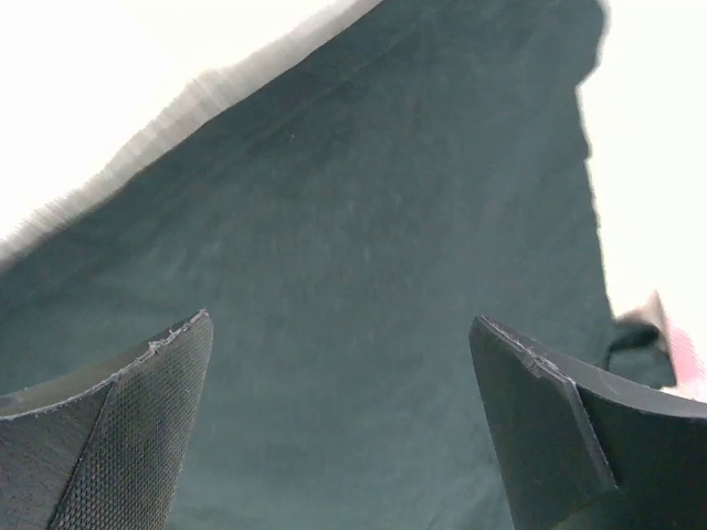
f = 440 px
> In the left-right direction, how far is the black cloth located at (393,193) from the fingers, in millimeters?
right: 31 mm
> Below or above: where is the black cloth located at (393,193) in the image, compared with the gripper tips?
above
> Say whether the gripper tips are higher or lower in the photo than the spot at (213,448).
higher
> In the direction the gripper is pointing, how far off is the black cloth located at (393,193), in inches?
approx. 5.7 in
